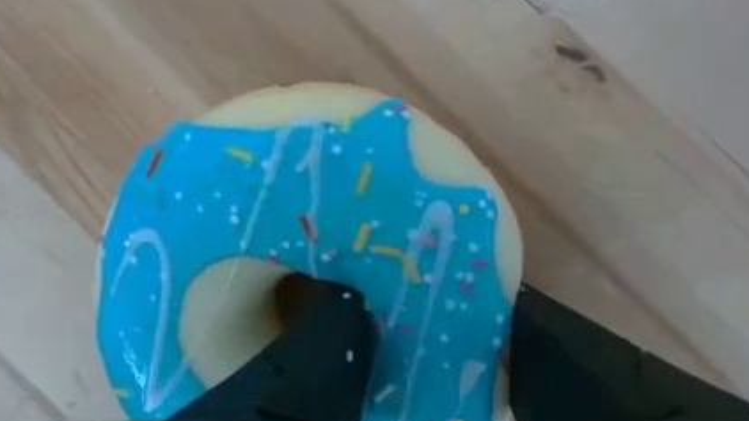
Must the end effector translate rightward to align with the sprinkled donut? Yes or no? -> No
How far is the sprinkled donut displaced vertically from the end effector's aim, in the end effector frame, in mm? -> 26 millimetres up
